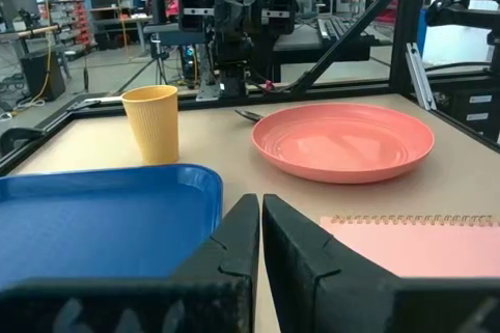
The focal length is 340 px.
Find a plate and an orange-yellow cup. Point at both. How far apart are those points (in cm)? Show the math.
Plate: at (333, 142), depth ≈ 48.2 cm
Orange-yellow cup: at (150, 130), depth ≈ 47.3 cm
Offset in the image plane ≈ 26.0 cm
Depth offset = 48.2 − 47.3 = 0.9 cm
Distance = √(offset in the image plane² + depth offset²) = √(26.0² + 0.9²) = 26.0 cm
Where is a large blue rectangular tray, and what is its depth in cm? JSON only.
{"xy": [112, 223], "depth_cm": 37.4}
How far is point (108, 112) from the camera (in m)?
0.689
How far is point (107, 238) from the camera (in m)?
0.354
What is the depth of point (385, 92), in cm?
68.1
